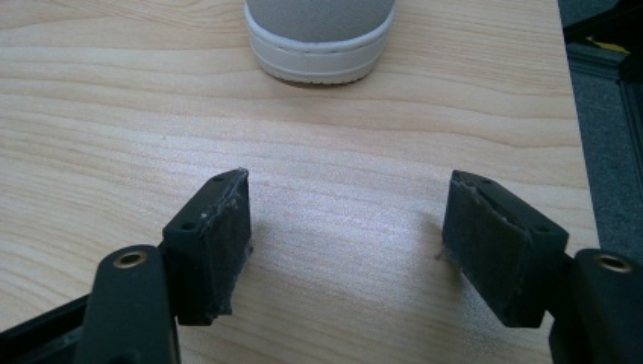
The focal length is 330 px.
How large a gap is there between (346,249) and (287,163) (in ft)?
0.125

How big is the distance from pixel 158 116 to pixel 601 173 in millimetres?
1125

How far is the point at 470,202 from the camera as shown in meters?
0.079

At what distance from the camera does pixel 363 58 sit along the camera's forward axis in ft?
0.419

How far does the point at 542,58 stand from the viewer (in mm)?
148

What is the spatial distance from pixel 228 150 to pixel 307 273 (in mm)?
54

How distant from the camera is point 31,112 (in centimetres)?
13.1

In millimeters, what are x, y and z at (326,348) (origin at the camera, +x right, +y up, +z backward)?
(2, -46, -92)

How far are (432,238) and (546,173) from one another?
0.052 meters

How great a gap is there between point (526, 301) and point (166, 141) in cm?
12.2

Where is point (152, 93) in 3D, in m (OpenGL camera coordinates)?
(-0.070, 0.037, -0.136)

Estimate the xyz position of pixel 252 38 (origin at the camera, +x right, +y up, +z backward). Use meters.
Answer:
(-0.027, 0.056, -0.128)

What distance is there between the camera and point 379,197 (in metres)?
0.114

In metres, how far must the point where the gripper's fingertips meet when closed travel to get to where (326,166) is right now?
0.016

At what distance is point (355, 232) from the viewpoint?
108 mm

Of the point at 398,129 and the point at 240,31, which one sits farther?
the point at 240,31

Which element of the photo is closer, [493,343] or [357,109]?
[493,343]

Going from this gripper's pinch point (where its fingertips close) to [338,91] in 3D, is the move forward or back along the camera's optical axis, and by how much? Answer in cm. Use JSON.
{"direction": "forward", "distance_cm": 2.4}

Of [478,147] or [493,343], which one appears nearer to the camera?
[493,343]

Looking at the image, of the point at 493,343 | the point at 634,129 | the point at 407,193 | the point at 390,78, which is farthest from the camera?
the point at 634,129

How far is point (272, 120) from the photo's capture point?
129mm

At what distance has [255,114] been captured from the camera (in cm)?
13.1

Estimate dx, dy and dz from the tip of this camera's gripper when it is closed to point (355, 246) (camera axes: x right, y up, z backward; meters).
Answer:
(0.002, -0.014, 0.007)

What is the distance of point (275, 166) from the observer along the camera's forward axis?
120mm

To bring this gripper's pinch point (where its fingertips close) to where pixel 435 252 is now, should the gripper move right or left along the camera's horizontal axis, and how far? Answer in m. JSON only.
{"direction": "right", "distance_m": 0.028}

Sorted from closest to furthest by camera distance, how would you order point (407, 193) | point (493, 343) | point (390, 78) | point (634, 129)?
1. point (493, 343)
2. point (407, 193)
3. point (390, 78)
4. point (634, 129)

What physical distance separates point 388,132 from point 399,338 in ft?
0.237
